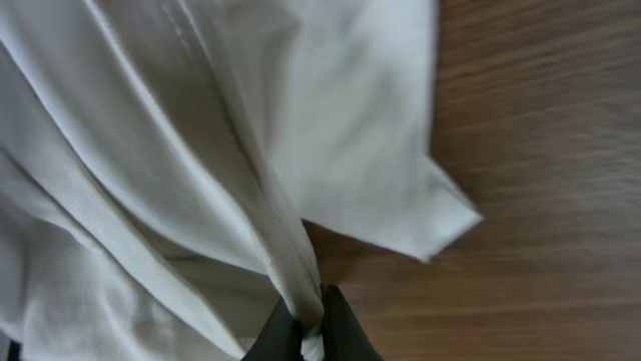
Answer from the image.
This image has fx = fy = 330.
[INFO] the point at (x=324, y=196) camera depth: 0.116 m
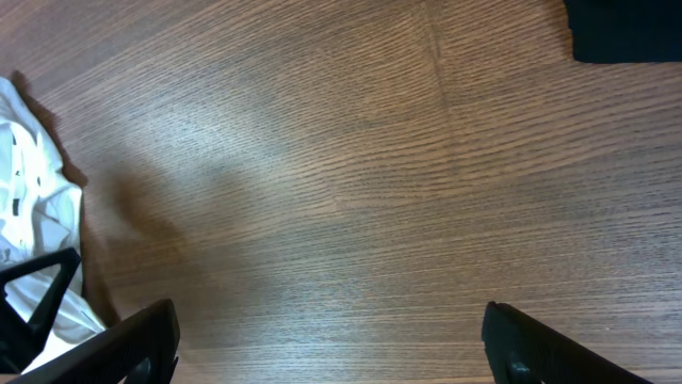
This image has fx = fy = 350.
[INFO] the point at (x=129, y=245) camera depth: 0.281 m
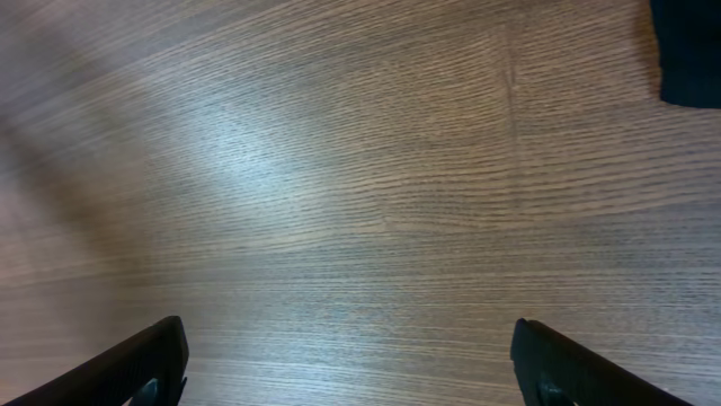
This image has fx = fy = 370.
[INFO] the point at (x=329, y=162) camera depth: 0.226 m
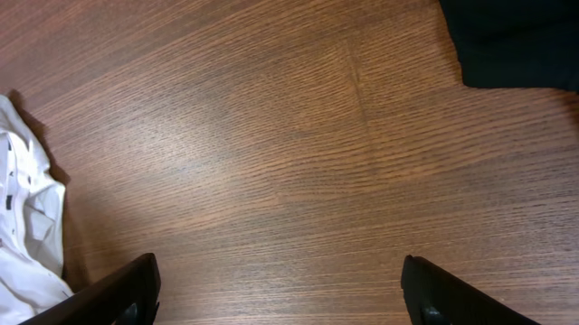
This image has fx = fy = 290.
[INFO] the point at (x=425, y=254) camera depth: 0.202 m
